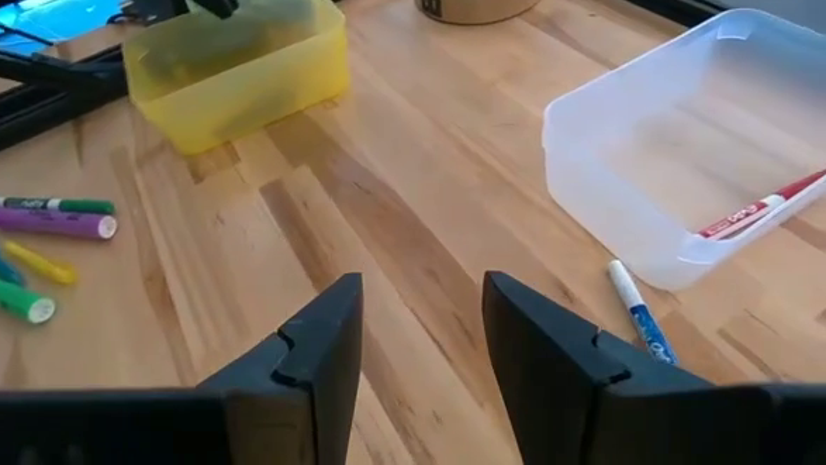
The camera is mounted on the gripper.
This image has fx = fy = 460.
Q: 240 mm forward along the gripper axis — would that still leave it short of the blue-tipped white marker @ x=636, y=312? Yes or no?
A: No
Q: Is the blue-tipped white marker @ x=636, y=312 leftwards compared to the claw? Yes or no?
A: No
